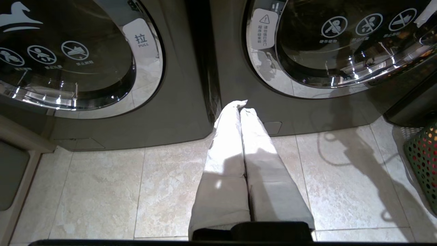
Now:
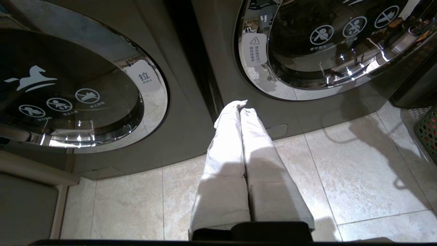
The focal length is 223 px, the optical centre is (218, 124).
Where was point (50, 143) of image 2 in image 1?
[24, 99]
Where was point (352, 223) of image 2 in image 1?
[330, 231]
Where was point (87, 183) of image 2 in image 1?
[63, 153]
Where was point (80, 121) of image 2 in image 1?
[63, 82]
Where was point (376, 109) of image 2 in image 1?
[369, 122]
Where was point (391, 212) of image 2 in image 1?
[369, 225]
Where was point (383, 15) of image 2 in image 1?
[399, 17]
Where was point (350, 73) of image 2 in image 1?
[357, 77]
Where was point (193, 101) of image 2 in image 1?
[188, 79]
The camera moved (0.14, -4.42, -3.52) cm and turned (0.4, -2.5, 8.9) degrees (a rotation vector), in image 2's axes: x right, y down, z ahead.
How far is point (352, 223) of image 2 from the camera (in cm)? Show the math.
In image 1: (330, 231)
Lens distortion: small
Corrected for the turn = (330, 231) rotated by (-0.4, 2.5, -8.9) degrees = (359, 216)
Parallax in x = 359 - 352 = 7 px, too small to triangulate
Depth by eye ~ 81.4 cm
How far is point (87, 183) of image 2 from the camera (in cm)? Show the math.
In image 1: (63, 153)
Lens distortion: small
Corrected for the turn = (63, 153) rotated by (-0.4, 2.5, -8.9) degrees = (83, 176)
Parallax in y = 176 - 183 = -7 px, too small to triangulate
Depth by eye ~ 113.6 cm
